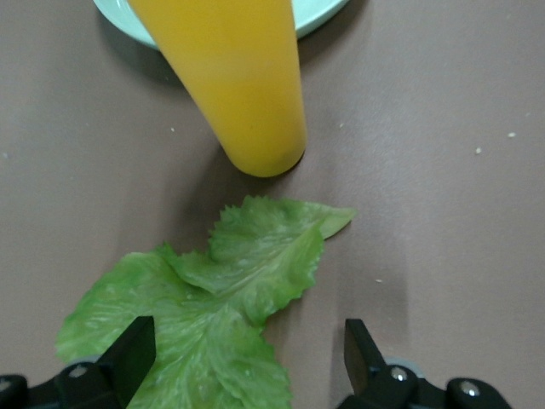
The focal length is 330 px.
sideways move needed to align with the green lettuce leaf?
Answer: Left 0.020 meters
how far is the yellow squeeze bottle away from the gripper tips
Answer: 0.126 meters
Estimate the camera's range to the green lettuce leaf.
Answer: 0.161 meters
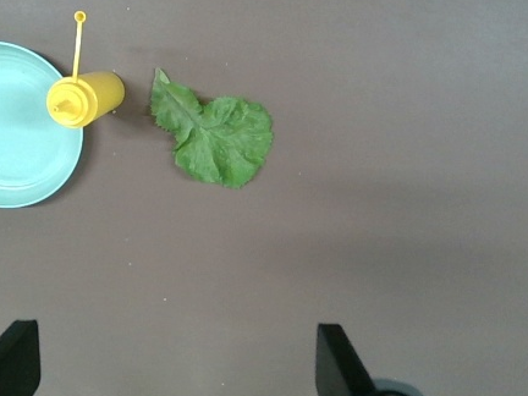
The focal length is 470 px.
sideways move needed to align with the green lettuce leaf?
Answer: Right 0.029 meters
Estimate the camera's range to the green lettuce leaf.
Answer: 0.572 meters
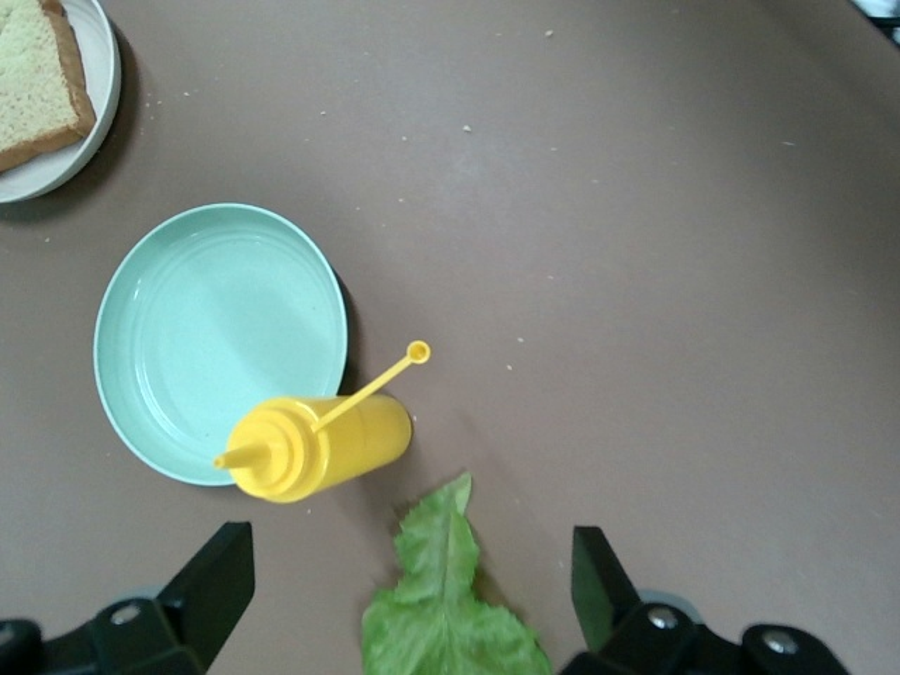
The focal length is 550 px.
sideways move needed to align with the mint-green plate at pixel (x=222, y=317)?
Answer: Left 0.158 meters
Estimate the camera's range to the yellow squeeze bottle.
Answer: 0.231 meters
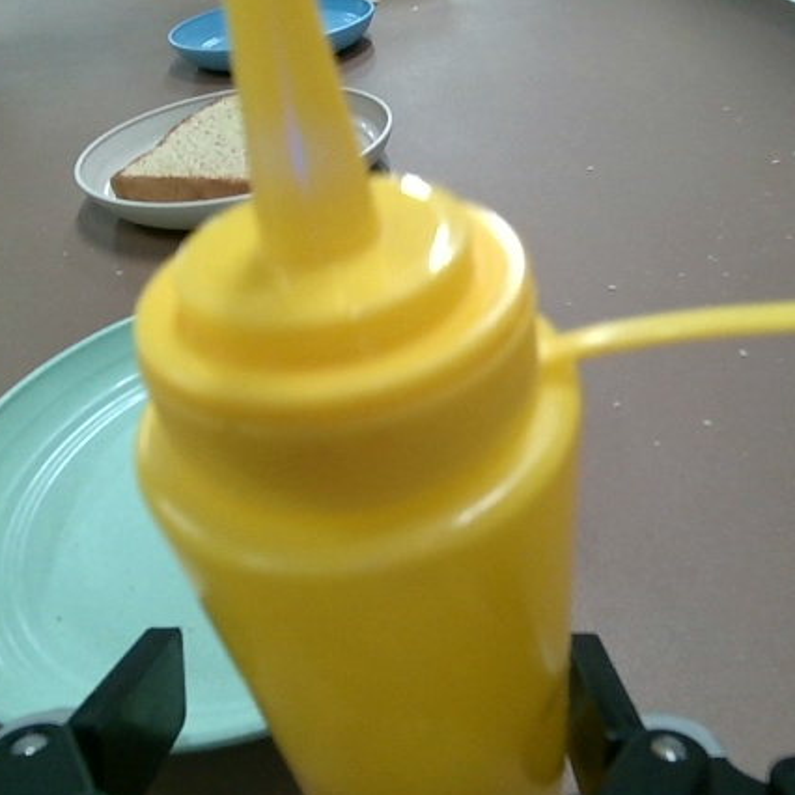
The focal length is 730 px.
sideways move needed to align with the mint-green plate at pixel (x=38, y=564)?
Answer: Left 0.111 meters
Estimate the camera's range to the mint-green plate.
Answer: 0.226 meters
